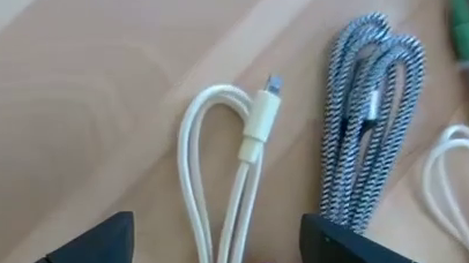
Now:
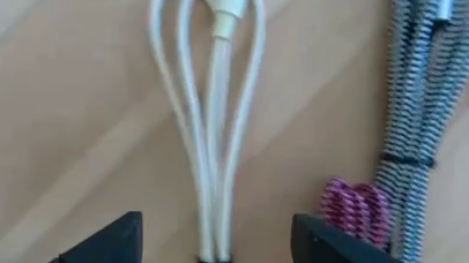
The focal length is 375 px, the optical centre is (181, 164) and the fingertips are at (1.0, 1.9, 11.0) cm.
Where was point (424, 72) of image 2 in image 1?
[354, 167]
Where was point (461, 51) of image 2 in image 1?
[385, 150]
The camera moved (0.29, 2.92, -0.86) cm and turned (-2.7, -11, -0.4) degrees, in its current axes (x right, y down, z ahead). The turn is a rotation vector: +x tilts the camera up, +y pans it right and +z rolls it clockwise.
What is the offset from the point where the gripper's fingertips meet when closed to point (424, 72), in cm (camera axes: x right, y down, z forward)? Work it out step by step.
Same point in image 1: (354, 167)
Lens distortion: small
Without the rotation = (354, 167) rotated by (2.7, 11, 0.4) degrees = (451, 150)
Shift in y = 150 - 72 = 78 px
Pixels from centre = 150 - 164 = -14 px
Depth = (focal length * move down - pixels from centre * move ahead) / shift = (375 * 2.92 - (-14) * (-0.86)) / 78 = (1095 - 12.04) / 78 = 1082.96 / 78 = 13.9 cm
Right of the camera = (x - centre x) * depth / focal length = (424 - 181) * 13.9 / 375 = 9.0 cm
Down from the camera = (y - centre y) * depth / focal length = (72 - 164) * 13.9 / 375 = -3.4 cm
From the fingertips = (right, down, depth) - fingertips = (9.0, -3.4, 13.9) - (1.0, 1.9, 11.0) = (8.0, -5.3, 2.9) cm
Between the fingers? no
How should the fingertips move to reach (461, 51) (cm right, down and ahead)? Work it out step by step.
Same point in image 1: (385, 150)
Lens distortion: small
Without the rotation = (385, 150) rotated by (2.7, 11, 0.4) degrees = (492, 131)
Shift in y = 131 - 51 = 80 px
Pixels from centre = 131 - 164 = -33 px
Depth = (focal length * move down - pixels from centre * move ahead) / shift = (375 * 2.92 - (-33) * (-0.86)) / 80 = (1095 - 28.38) / 80 = 1066.62 / 80 = 13.3 cm
Right of the camera = (x - centre x) * depth / focal length = (461 - 181) * 13.3 / 375 = 9.9 cm
Down from the camera = (y - centre y) * depth / focal length = (51 - 164) * 13.3 / 375 = -4.0 cm
From the fingertips = (right, down, depth) - fingertips = (9.9, -4.0, 13.3) - (1.0, 1.9, 11.0) = (8.9, -5.9, 2.3) cm
Between the fingers? no
